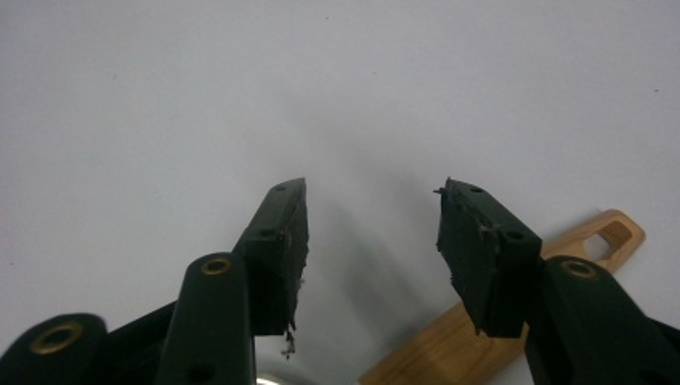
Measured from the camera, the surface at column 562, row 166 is 6.1 inches away.
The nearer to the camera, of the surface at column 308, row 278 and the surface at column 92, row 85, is the surface at column 308, row 278.
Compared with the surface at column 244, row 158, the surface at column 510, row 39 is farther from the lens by 1.2 inches.
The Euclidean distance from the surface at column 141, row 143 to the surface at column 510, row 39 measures 7.9 inches.
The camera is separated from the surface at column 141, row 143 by 6.5 inches.
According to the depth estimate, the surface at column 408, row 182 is 6.1 inches from the camera.
